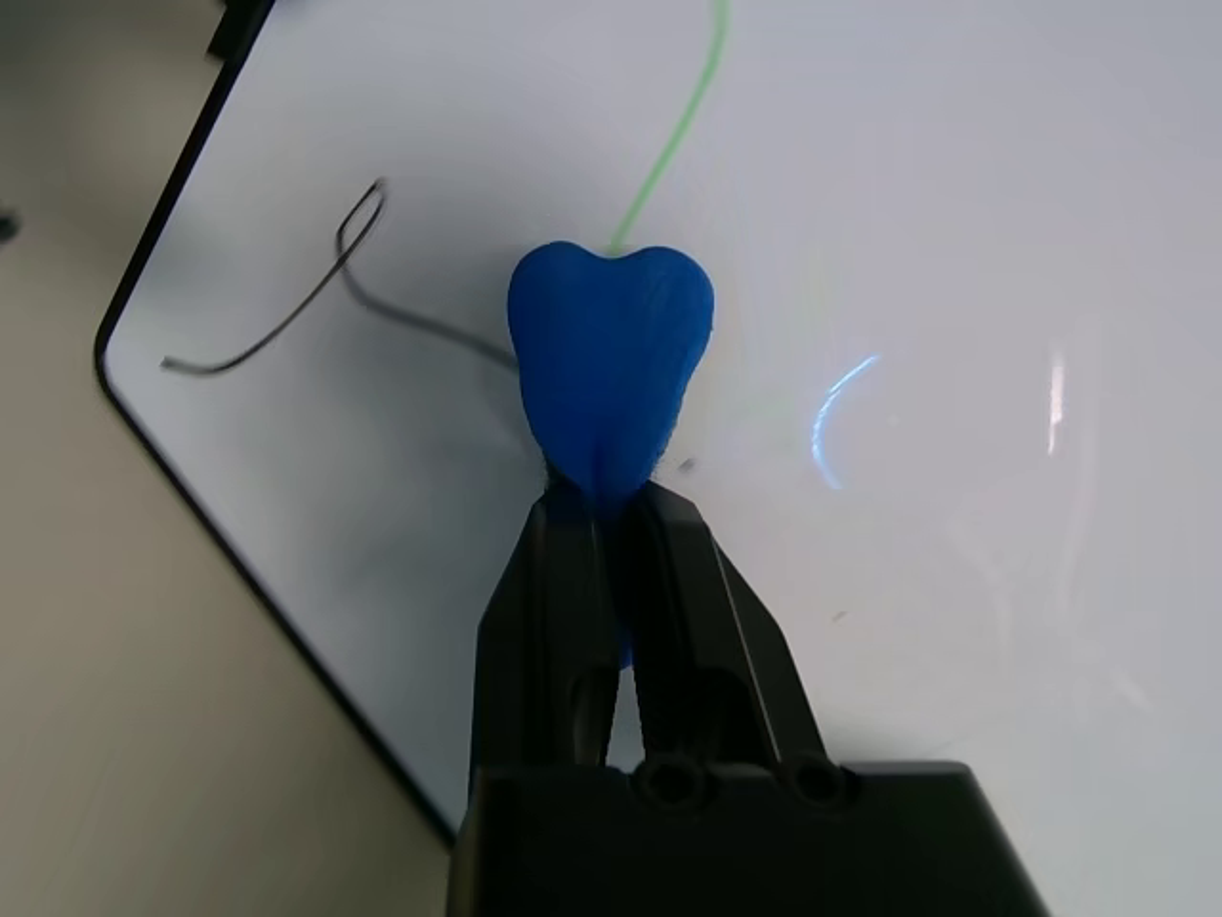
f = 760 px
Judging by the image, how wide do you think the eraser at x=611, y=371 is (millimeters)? About 28mm.
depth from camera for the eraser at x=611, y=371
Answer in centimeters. About 11.8cm.
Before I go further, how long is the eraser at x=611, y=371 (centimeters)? About 4.0cm.
